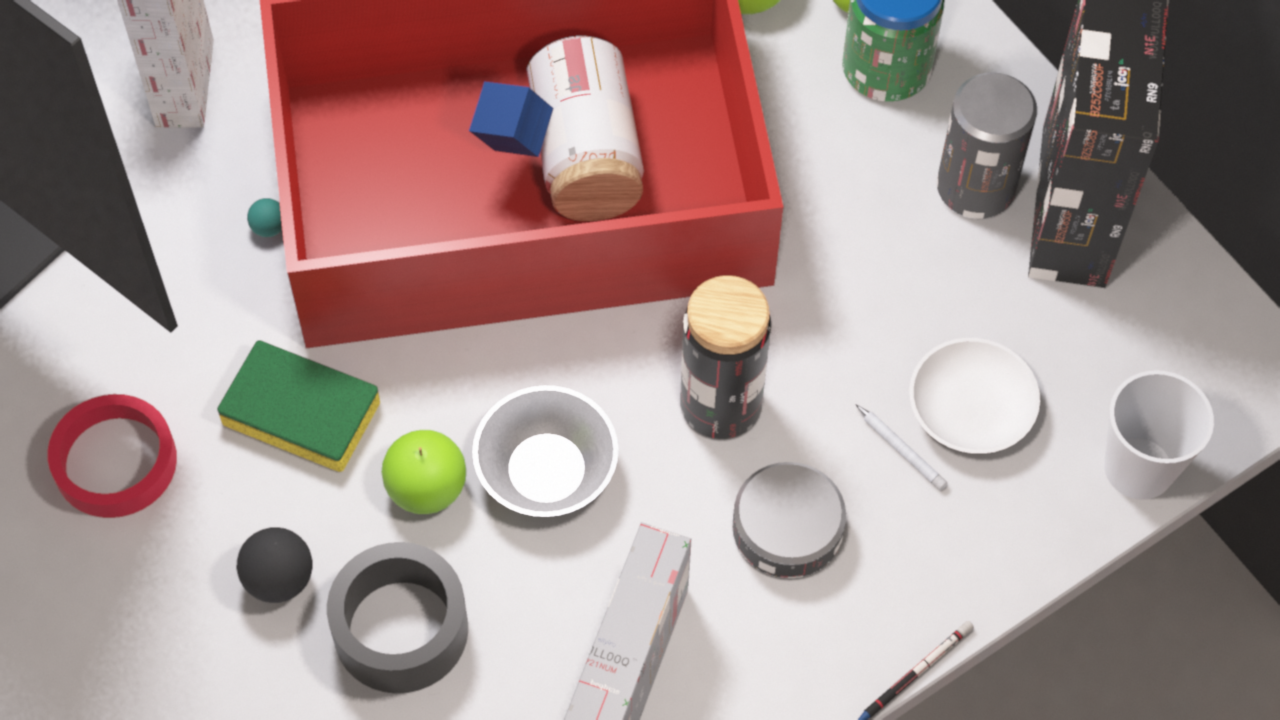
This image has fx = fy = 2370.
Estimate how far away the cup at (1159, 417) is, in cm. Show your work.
Actual size ≈ 9.7 cm
Edges: (1107, 477), (1191, 383)
Size in pixels = √((1191 - 1107)² + (477 - 383)²) = 126 px
Depth = focal length × actual size / size in pixels = 2370 × 9.7 / 126 = 182.5 cm
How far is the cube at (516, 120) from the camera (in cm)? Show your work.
Actual size ≈ 5.8 cm
Edges: (476, 108), (546, 129)
Size in pixels = √((546 - 476)² + (129 - 108)²) = 73 px
Depth = focal length × actual size / size in pixels = 2370 × 5.8 / 73 = 188.3 cm
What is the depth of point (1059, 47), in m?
2.278
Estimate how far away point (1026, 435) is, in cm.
185.5
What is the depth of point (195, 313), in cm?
190.2
